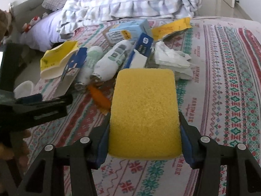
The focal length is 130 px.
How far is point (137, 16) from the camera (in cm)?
36.6
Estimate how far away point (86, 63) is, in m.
0.229
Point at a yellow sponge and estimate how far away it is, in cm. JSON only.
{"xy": [144, 112], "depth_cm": 10.3}
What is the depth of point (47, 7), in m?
1.142
